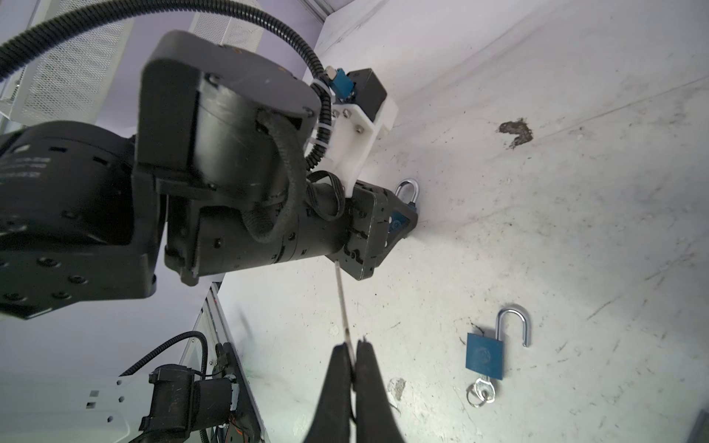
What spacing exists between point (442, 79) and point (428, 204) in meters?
0.150

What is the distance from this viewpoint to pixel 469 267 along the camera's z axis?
22.0 cm

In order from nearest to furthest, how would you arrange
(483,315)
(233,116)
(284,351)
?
1. (233,116)
2. (483,315)
3. (284,351)

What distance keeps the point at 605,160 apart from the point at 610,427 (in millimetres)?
157

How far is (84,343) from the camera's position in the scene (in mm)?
540

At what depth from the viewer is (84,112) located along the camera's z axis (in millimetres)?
365

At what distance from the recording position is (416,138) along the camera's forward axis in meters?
0.304

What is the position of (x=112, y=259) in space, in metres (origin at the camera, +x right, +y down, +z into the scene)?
(-0.100, 0.018, 0.105)

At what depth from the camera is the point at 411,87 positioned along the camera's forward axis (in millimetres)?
336

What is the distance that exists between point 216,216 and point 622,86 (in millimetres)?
285

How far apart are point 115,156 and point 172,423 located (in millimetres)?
358

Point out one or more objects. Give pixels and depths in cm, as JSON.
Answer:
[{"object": "ringed key", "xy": [481, 393], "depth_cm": 18.9}]

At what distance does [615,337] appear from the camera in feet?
0.493

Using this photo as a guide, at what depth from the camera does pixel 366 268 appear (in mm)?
195

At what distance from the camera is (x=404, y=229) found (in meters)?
0.254

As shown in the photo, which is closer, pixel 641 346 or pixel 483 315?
pixel 641 346

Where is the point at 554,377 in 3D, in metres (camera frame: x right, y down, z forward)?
(0.134, 0.100, 0.164)

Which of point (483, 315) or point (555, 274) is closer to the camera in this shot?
point (555, 274)
